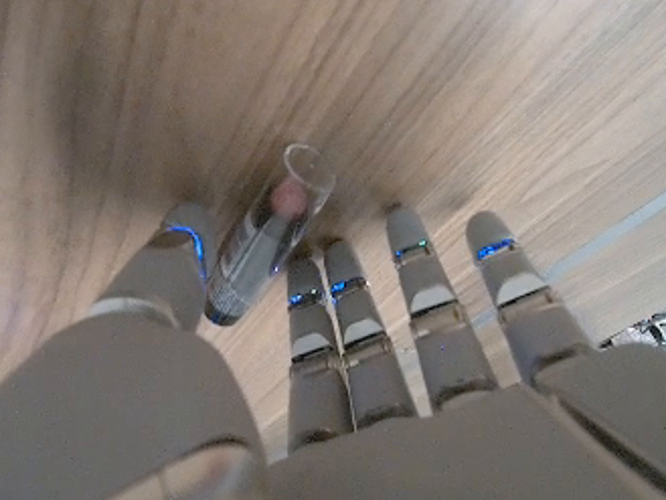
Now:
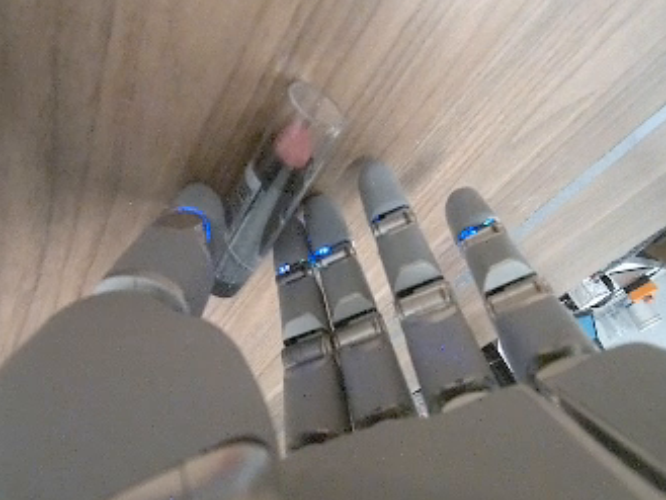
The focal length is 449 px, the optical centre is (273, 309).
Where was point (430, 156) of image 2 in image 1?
[433, 210]
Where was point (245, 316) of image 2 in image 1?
[251, 341]
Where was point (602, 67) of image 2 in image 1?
[615, 138]
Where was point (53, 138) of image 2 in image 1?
[71, 182]
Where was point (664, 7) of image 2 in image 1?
out of view
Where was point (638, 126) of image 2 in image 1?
[663, 191]
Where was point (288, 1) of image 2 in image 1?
[285, 77]
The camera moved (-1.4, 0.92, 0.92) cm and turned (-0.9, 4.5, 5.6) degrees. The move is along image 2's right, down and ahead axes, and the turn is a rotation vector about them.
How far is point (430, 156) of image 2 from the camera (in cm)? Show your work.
Match in image 1: (433, 210)
Lens distortion: small, but non-square pixels can throw off triangulation
Depth ≈ 16.3 cm
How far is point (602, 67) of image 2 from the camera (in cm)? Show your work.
Match in image 1: (615, 138)
Lens distortion: small, but non-square pixels can throw off triangulation
Depth ≈ 16.3 cm
